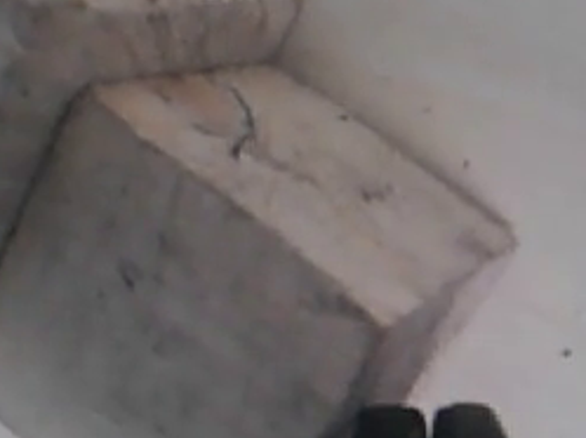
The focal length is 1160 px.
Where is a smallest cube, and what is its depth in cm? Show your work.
Pixel: (212, 342)
Opposite edges: (48, 167), (357, 414)
Apparent span = √((357 - 48)² + (414 - 167)²) = 396 px
Physical span ≈ 3.9 cm
Distance from the camera = focal length · physical span / apparent span = 1160 · 3.9 / 396 = 11.4 cm
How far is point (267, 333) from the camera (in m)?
0.11
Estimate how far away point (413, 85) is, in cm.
14.0
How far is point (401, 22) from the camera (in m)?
0.14
